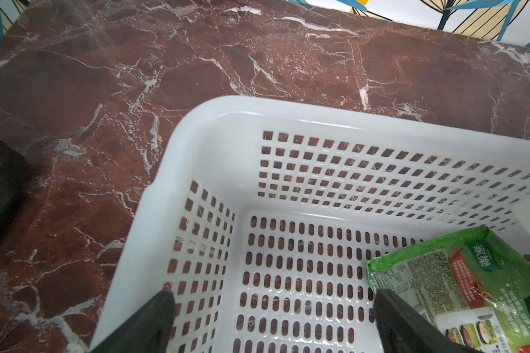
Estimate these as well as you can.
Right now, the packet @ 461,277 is 8.2 in from the gripper tips.
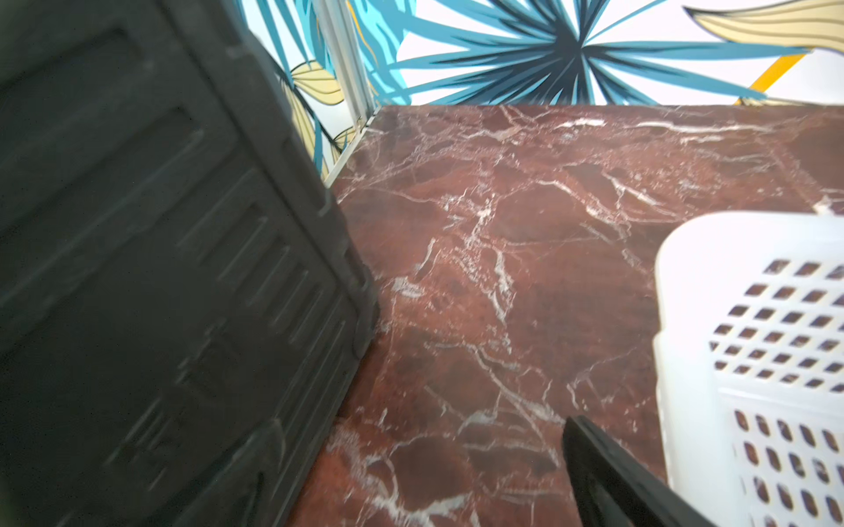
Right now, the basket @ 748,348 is 7.4 in from the gripper tips.
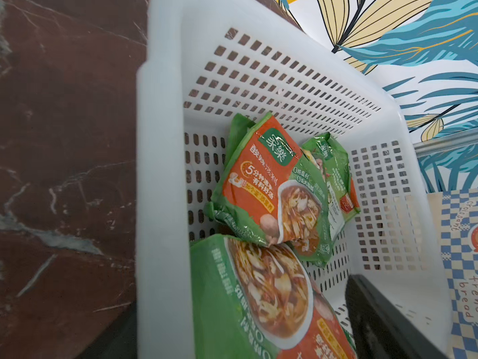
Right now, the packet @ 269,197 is 4.2 in from the gripper tips.
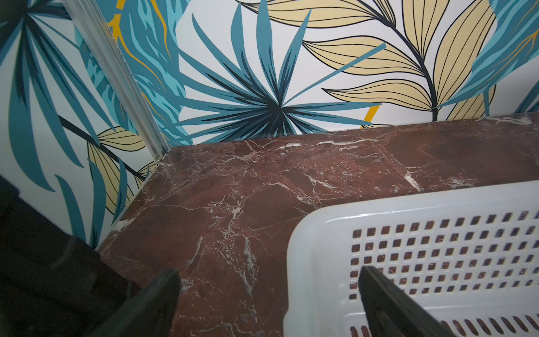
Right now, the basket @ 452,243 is 5.7 in from the gripper tips.
